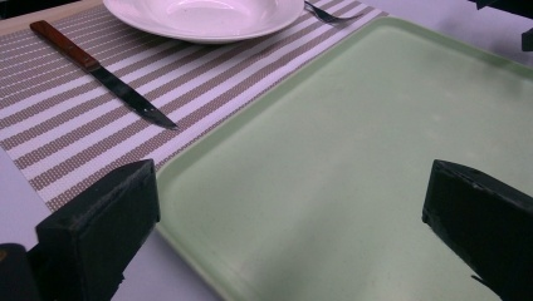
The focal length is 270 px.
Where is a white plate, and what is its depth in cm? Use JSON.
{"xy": [196, 21], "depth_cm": 30.1}
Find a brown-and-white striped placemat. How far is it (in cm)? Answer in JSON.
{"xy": [73, 134], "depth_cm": 19.6}
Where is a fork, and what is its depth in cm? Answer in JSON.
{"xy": [322, 15], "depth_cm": 36.2}
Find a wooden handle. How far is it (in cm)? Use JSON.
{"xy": [42, 28], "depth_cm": 26.3}
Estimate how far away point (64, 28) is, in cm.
28.2
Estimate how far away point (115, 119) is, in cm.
20.9
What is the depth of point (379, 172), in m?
0.199
